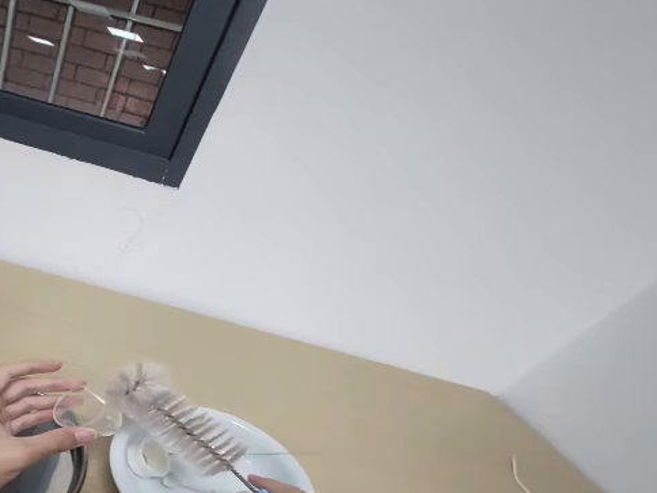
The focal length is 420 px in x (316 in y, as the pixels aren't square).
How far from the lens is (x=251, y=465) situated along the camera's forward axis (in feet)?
1.27

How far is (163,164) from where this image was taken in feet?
2.46

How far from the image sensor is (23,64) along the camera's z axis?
142.8 cm

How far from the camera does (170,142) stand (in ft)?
2.47

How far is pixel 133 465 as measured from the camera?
319mm

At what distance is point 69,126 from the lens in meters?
0.68

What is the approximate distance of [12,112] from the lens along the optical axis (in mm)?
642

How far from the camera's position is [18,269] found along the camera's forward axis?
687mm

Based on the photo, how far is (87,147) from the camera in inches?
27.62
